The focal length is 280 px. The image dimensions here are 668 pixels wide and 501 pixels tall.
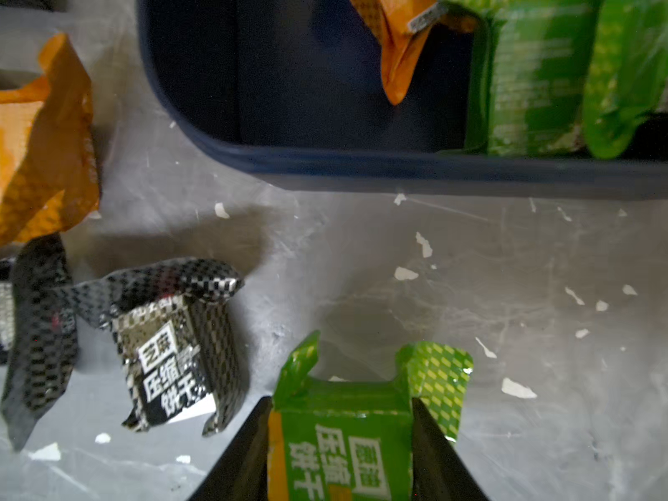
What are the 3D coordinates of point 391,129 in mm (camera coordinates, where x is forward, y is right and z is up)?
(112, 23, 45)

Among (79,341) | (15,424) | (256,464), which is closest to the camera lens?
(256,464)

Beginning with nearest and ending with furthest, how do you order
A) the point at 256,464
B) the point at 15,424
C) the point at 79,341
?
the point at 256,464 < the point at 15,424 < the point at 79,341

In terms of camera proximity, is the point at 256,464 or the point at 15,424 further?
the point at 15,424

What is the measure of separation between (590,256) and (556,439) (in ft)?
0.265

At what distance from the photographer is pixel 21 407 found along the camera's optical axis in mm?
101

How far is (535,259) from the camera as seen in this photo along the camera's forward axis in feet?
0.398

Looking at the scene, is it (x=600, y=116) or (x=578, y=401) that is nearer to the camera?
(x=600, y=116)

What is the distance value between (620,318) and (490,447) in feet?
0.259

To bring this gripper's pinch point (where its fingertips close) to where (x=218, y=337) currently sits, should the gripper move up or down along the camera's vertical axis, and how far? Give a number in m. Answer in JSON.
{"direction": "up", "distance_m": 0.018}

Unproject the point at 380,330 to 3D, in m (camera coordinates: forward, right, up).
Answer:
(0.124, 0.021, -0.033)

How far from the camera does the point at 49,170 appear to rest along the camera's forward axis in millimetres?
92

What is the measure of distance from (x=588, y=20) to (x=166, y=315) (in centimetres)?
15.9

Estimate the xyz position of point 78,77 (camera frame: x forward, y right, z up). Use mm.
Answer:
(98, -89, 56)

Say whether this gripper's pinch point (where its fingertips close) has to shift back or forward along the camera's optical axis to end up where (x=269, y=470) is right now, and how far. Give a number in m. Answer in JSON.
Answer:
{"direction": "back", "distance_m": 0.017}

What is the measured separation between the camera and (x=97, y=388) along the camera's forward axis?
0.413 feet

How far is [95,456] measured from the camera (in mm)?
130

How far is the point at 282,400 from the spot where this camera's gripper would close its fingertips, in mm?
23

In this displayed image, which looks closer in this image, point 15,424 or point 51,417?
point 15,424

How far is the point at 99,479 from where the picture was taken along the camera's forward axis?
5.18 inches

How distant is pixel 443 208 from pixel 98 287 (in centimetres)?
13.5

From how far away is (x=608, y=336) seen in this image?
126 mm

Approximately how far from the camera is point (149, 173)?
116 millimetres

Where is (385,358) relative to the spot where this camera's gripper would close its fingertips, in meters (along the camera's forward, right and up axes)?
(0.031, 0.023, 0.006)

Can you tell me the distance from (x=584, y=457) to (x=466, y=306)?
91mm

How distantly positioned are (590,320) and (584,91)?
95 mm

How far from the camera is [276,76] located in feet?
0.362
